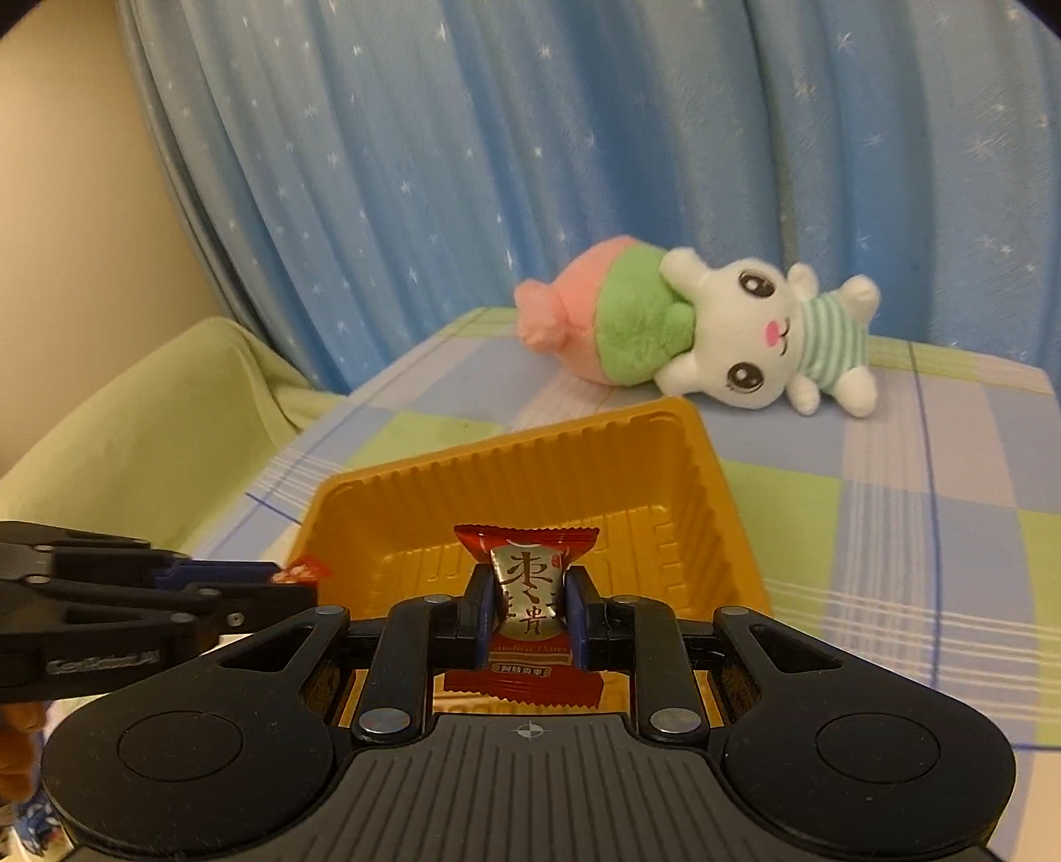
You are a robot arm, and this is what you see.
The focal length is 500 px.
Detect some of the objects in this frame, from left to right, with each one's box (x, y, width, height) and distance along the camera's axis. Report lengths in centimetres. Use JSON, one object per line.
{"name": "light green chair", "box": [0, 318, 341, 232], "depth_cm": 103.3}
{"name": "orange plastic bin", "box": [291, 399, 478, 220], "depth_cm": 31.8}
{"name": "white plush toy", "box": [655, 248, 225, 169], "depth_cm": 33.9}

